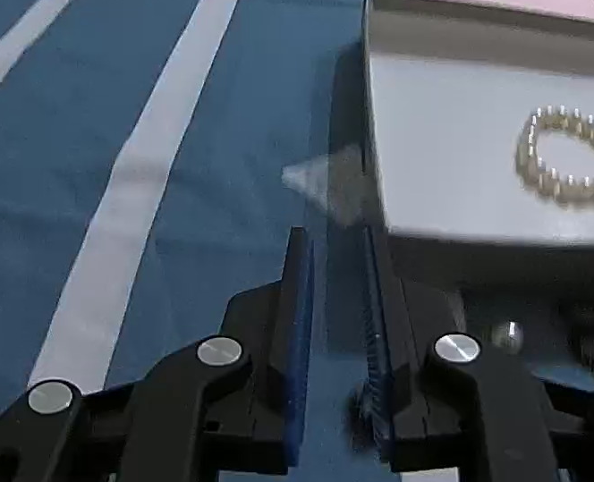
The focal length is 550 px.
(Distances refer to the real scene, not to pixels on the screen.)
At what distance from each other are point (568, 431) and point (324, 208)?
0.18 m

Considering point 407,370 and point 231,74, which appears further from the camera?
point 231,74

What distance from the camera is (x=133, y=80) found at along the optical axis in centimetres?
29.9

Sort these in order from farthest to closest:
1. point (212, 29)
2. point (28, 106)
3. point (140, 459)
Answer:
point (212, 29) → point (28, 106) → point (140, 459)

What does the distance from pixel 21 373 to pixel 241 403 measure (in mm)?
141

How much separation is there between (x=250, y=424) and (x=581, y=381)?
16.4 cm

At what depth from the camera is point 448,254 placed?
19.7cm

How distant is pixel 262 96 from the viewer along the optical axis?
296mm

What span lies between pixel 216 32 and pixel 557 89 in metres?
0.23

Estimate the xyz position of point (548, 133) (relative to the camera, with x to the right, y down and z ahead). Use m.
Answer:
(0.143, -0.056, 0.287)

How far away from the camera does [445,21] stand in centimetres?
32.8

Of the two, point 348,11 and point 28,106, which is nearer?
point 28,106

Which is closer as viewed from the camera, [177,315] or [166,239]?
[177,315]

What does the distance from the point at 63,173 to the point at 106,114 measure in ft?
0.15

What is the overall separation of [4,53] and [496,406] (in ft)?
1.16

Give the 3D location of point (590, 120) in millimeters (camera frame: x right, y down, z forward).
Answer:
(170, -63, 283)

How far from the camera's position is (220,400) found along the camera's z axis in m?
0.08

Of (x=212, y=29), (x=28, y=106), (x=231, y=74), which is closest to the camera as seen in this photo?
(x=28, y=106)

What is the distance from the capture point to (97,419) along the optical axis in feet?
0.25

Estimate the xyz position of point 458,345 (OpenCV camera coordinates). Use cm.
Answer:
(2.4, 1.7, 8.1)

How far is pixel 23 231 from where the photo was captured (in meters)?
0.22

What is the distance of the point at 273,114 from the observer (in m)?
0.29

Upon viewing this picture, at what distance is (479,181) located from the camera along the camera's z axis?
259mm
